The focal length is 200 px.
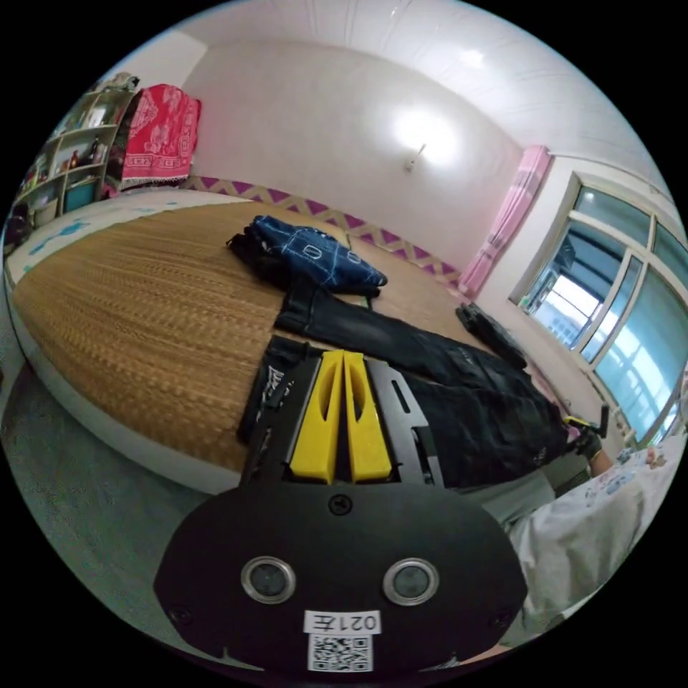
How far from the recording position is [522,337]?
1364 millimetres

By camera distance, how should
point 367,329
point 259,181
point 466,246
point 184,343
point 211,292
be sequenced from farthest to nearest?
point 466,246
point 259,181
point 367,329
point 211,292
point 184,343

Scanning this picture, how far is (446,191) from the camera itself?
58.08 inches

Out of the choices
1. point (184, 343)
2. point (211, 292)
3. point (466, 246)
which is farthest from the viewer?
point (466, 246)

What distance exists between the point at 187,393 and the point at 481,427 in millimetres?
442

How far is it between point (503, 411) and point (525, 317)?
5.255ft

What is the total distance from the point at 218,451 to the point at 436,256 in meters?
2.397

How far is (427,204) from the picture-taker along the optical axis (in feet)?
5.207

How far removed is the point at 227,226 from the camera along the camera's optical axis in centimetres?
59.2

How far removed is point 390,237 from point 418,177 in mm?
681

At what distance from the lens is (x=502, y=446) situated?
0.298 m

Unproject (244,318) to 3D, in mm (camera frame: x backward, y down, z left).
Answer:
(-266, -47, 148)

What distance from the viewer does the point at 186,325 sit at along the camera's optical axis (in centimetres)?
20.8

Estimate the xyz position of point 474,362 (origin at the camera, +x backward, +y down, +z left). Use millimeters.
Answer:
(-531, 31, -374)

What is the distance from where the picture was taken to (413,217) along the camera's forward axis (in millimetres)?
1687

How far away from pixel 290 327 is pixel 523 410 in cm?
62.6

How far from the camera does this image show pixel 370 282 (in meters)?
0.523

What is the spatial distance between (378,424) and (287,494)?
1.71 inches

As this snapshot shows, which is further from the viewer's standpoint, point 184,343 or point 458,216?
point 458,216

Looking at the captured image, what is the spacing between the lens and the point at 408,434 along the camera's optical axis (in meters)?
0.073

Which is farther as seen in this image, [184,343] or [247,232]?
[247,232]

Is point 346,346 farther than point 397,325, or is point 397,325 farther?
point 397,325

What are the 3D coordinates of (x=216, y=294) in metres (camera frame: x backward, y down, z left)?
(-0.278, -0.091, 0.212)
